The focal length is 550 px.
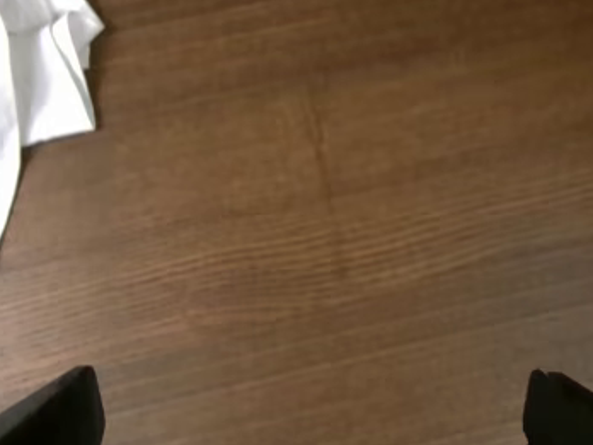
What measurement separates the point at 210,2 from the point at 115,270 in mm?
134

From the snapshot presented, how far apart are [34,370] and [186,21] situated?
0.573 feet

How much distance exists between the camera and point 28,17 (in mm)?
256

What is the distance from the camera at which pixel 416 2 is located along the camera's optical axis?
26.0 centimetres

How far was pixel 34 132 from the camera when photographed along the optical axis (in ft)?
0.856

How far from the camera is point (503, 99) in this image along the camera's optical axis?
0.841 ft

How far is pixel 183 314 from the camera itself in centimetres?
25.5

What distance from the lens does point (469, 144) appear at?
0.256 meters

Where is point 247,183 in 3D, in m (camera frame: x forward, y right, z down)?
(0.258, -0.022, -0.018)

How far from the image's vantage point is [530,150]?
255 millimetres

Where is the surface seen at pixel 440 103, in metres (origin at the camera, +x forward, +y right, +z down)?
(0.257, 0.069, -0.057)

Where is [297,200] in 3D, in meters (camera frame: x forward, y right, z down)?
(0.257, 0.001, -0.010)

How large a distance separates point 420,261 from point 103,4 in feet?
0.637

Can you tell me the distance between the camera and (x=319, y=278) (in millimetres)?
254

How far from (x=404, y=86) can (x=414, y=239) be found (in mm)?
73

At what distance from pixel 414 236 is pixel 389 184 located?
1.04 inches

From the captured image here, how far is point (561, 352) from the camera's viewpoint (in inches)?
9.80

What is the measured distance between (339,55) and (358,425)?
171 millimetres
